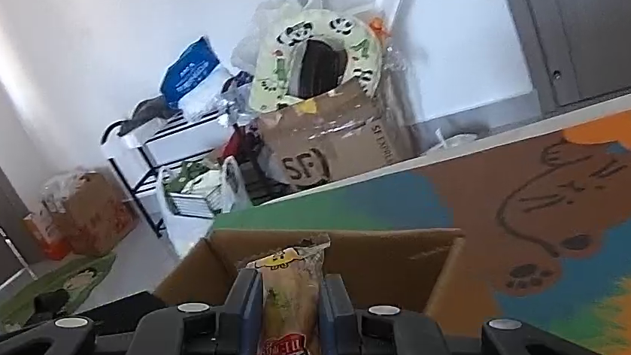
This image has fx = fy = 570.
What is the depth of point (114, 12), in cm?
211.7
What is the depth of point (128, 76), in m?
2.245
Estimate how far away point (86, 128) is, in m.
2.459
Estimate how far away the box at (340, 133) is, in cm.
185.1
